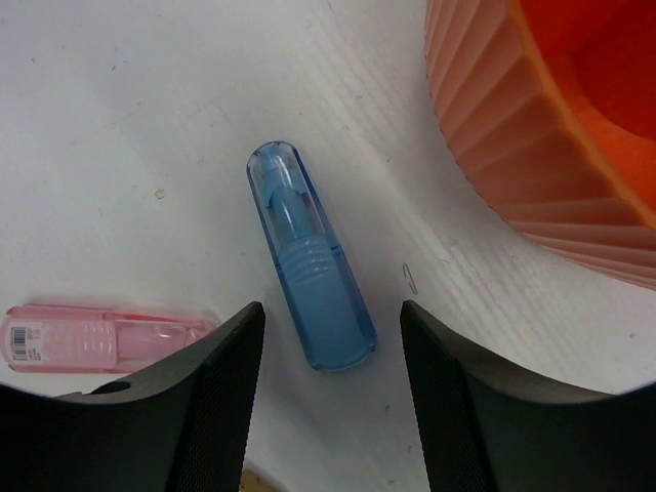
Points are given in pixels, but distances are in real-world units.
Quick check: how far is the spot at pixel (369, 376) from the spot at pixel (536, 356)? 6.3 centimeters.
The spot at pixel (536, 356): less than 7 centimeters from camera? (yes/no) No.
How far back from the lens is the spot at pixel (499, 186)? 9.8 centimeters.
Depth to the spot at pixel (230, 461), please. 10.0 centimeters.
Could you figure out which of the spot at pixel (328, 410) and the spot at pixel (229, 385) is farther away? The spot at pixel (328, 410).
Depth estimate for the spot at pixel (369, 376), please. 15.6 centimeters.
